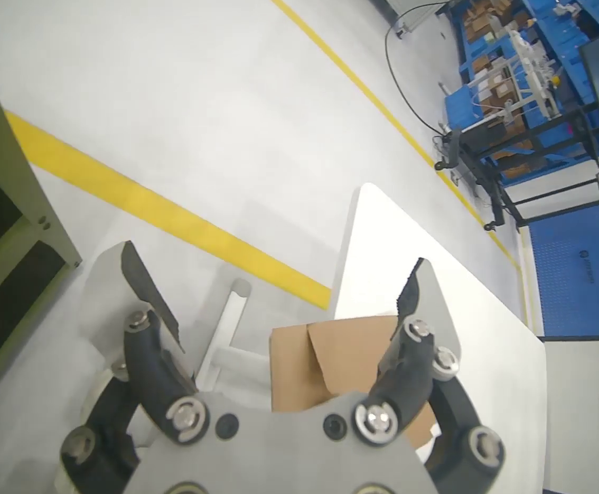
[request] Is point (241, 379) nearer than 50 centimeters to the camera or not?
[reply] Nope
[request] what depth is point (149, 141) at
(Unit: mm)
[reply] Close to 784 millimeters.
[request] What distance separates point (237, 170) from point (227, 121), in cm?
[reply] ~21.2 centimeters
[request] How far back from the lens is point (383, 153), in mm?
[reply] Point (383, 153) sits about 1673 millimeters away.
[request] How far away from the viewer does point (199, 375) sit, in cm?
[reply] The depth is 71.1 centimeters.
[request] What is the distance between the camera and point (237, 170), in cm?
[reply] It's 96.8 centimeters away.
